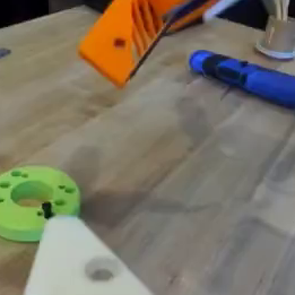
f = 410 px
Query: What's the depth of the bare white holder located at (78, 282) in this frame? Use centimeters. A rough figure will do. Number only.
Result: 11
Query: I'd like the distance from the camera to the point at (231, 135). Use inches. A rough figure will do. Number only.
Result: 22
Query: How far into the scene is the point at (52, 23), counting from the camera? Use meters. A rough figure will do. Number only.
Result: 0.82
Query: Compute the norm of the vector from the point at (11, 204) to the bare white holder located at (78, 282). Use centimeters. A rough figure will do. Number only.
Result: 28
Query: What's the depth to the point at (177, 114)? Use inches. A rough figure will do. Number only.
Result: 23
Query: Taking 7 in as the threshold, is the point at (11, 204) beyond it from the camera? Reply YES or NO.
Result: YES.
